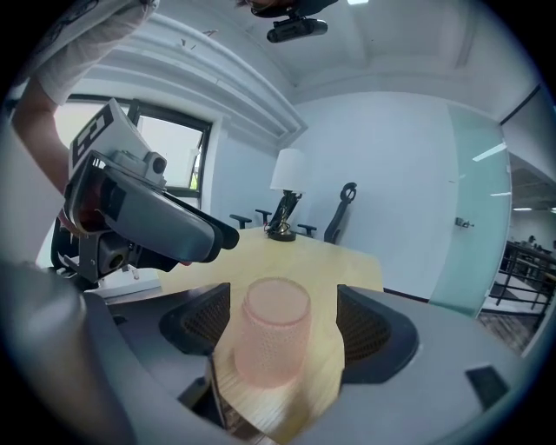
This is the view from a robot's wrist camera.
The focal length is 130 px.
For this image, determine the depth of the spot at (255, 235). The depth is 22.8 in.
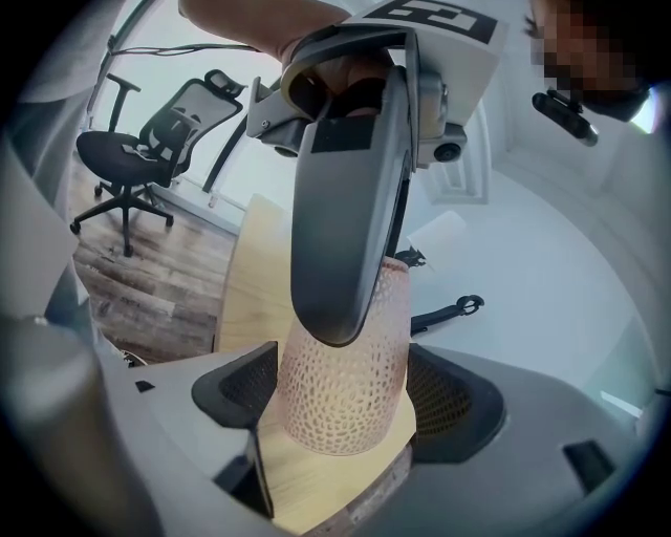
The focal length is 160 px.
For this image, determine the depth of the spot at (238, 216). The depth is 51.6 in.
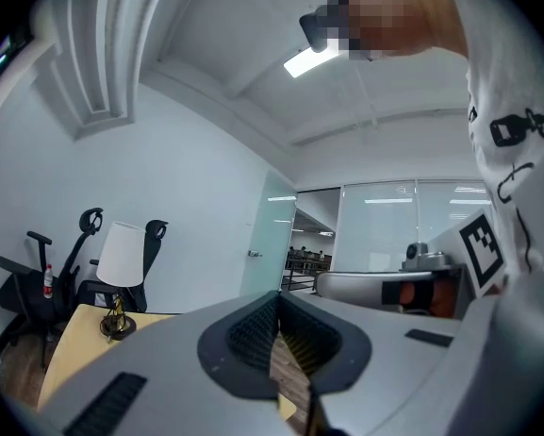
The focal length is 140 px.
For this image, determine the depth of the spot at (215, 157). The depth is 63.8 in.
